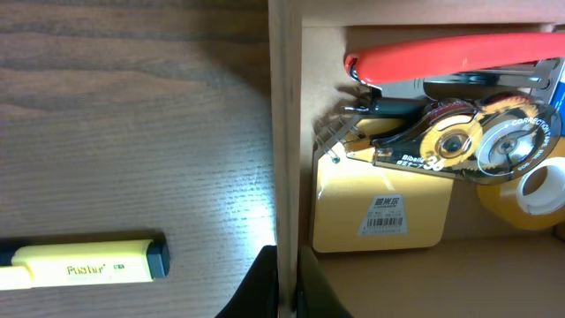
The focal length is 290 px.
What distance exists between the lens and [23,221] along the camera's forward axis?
6.51 inches

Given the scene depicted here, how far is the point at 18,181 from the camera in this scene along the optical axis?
15.7cm

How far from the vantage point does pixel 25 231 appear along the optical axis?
0.551 feet

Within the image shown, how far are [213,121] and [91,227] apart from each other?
0.100 metres

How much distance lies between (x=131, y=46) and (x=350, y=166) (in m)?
0.123

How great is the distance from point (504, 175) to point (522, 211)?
0.039 meters

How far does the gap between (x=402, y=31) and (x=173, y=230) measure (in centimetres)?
16.9

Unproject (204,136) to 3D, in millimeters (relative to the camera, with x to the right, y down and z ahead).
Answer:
(-44, -12, 156)

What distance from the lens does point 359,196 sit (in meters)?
0.157

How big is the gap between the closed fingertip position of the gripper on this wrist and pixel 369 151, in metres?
0.076

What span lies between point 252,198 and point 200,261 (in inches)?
2.22

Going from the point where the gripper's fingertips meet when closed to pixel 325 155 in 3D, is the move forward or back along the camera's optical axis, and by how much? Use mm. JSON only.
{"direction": "forward", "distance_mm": 53}

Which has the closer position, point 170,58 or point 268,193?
point 170,58

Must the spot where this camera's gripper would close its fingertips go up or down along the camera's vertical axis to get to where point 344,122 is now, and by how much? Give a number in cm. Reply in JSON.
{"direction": "up", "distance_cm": 5.3}

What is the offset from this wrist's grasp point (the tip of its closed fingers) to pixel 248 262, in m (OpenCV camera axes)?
(-0.023, 0.034, 0.093)

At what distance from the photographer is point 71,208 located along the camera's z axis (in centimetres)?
16.5

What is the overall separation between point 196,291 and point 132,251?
5.5 cm

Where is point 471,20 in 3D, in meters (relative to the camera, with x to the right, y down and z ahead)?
(0.091, -0.068, 0.138)

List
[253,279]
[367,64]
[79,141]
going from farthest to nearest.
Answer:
[79,141] > [367,64] > [253,279]

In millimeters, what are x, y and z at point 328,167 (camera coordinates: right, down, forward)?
(23, 4, 150)

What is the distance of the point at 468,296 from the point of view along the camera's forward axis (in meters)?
0.152

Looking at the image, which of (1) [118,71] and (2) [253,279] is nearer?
(2) [253,279]

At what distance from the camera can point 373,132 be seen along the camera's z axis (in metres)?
0.146

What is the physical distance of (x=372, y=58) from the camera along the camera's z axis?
12.7 centimetres

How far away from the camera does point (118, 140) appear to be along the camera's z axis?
0.502 feet

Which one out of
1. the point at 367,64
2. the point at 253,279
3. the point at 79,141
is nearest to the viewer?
the point at 253,279

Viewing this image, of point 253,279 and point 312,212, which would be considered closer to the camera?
point 253,279
